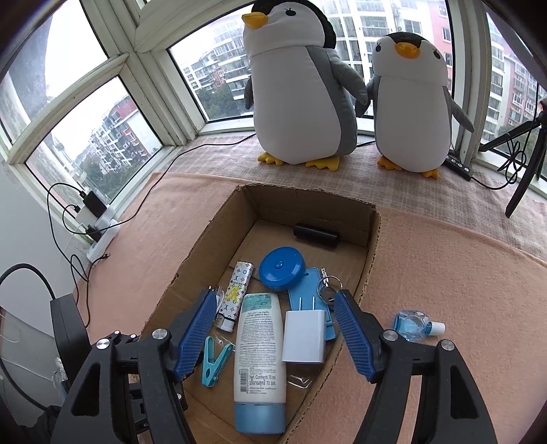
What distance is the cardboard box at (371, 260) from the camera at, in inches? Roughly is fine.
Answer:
approx. 6 in
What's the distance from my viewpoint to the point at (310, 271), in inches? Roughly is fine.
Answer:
approx. 9 in
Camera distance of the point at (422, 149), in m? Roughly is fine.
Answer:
approx. 0.22 m
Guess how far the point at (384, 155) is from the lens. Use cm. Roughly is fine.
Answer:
approx. 29 cm
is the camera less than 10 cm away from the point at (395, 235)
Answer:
no
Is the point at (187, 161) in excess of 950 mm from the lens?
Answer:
no
